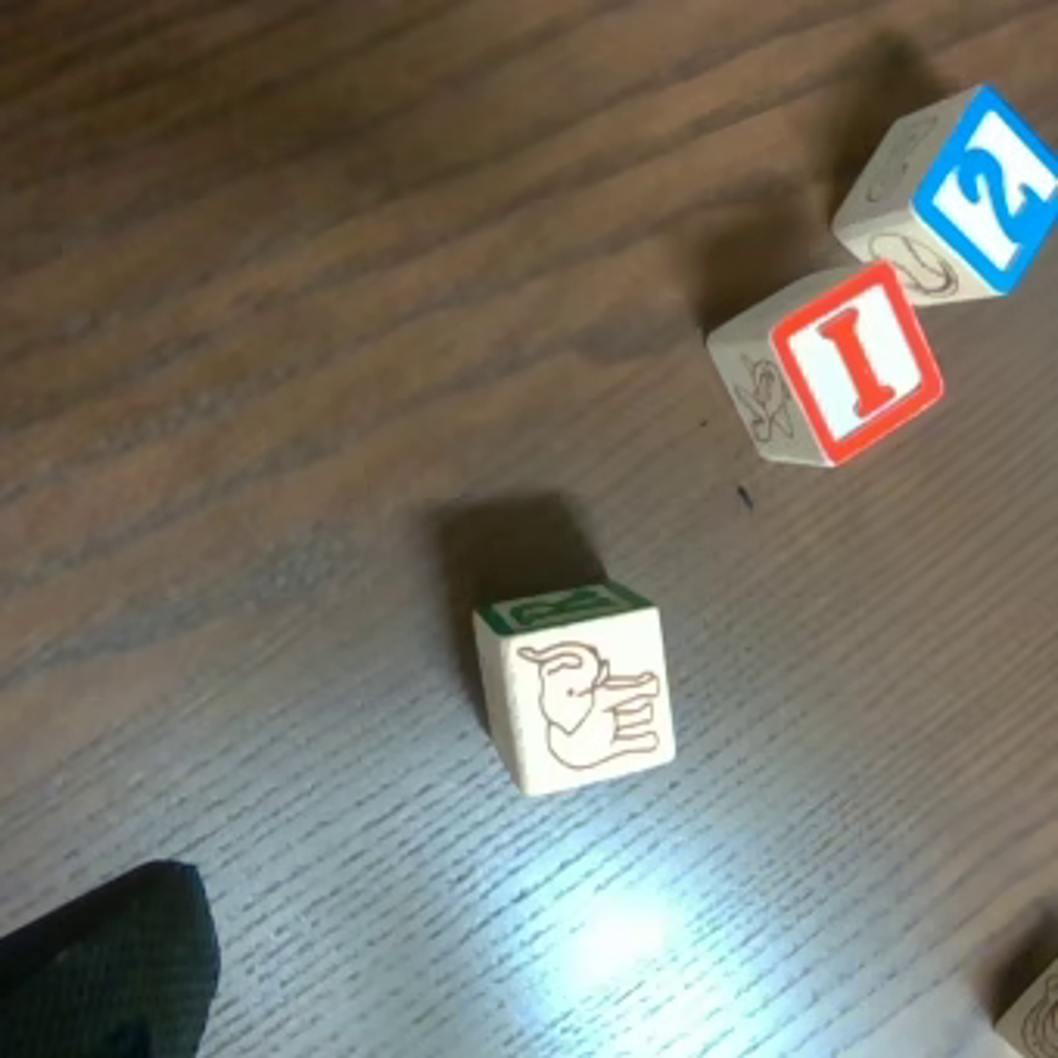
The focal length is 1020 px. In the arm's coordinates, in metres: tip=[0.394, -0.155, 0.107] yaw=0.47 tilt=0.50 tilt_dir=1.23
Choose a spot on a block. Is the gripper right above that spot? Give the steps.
Block: pixel (574, 655)
Going straight down, the gripper lands at: (448, 663)
Offset right in the picture ≈ 0.017 m
Offset up in the picture ≈ 0.007 m
Picture right, in the arm's axes = (cos(yaw), sin(yaw)) = (cos(0.47), sin(0.47)) = (0.892, 0.453)
Picture up, in the arm's axes = (-sin(yaw), cos(yaw)) = (-0.453, 0.892)
Move = offset right × picture right + offset up × picture up = 0.017 × (0.892, 0.453) + 0.007 × (-0.453, 0.892) = (0.012, 0.014) m
New position = tip + move = (0.394, -0.155) + (0.012, 0.014) = (0.406, -0.141) m
Length of the move = √(0.012² + 0.014²) = 0.018 m
Lined up (within 0.02 m)? 0.018 < 0.02, so yes
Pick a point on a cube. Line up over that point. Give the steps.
Cube: pixel (823, 356)
Going straight down, the gripper lands at: (448, 663)
Offset right in the picture ≈ 0.064 m
Offset up in the picture ≈ 0.060 m
Picture right, in the arm's axes = (cos(yaw), sin(yaw)) = (cos(0.47), sin(0.47)) = (0.892, 0.453)
Picture up, in the arm's axes = (-sin(yaw), cos(yaw)) = (-0.453, 0.892)
Move = offset right × picture right + offset up × picture up = 0.064 × (0.892, 0.453) + 0.060 × (-0.453, 0.892) = (0.030, 0.083) m
New position = tip + move = (0.394, -0.155) + (0.030, 0.083) = (0.424, -0.072) m
Length of the move = √(0.030² + 0.083²) = 0.088 m
Lined up before moving (within 0.02 m)? 0.088 ≥ 0.02, so no
